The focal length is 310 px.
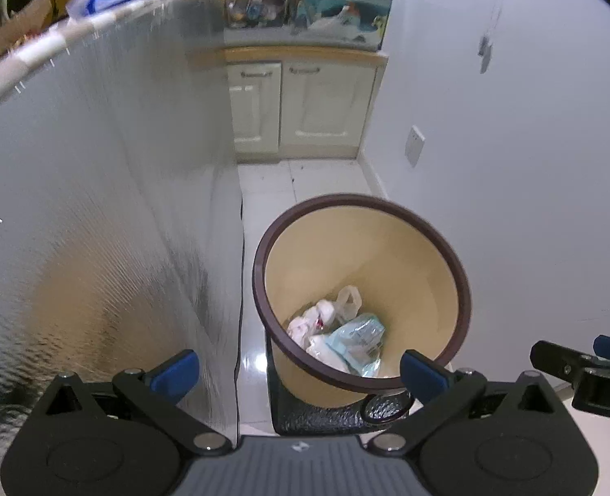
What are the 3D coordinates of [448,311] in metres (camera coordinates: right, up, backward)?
(0.181, -0.077, -0.349)

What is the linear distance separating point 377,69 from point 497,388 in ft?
3.854

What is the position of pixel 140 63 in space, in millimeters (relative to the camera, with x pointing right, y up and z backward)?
(-128, 152, -184)

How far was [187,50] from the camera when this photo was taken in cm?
33.6

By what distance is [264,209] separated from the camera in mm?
1099

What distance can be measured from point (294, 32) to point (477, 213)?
0.860 metres

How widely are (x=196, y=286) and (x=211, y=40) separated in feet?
1.714

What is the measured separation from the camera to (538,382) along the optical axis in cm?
6.9

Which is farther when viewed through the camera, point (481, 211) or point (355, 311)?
point (481, 211)

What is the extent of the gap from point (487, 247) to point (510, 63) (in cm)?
41.2

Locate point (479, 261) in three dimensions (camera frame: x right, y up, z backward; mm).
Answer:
(404, -21, -625)

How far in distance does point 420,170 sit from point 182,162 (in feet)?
2.359

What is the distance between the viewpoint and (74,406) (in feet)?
0.215

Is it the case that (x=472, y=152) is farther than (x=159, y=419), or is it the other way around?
(x=472, y=152)

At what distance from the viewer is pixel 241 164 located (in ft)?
4.085

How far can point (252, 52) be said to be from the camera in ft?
2.835

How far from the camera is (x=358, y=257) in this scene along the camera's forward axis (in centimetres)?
48.0

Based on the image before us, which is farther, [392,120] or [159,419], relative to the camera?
[392,120]

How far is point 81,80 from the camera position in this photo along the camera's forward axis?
10.8 cm

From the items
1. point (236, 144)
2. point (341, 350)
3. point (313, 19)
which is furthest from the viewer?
point (236, 144)

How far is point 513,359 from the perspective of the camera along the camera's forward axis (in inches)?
19.57

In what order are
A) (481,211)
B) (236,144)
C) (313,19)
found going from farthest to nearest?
1. (236,144)
2. (313,19)
3. (481,211)

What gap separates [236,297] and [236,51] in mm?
795
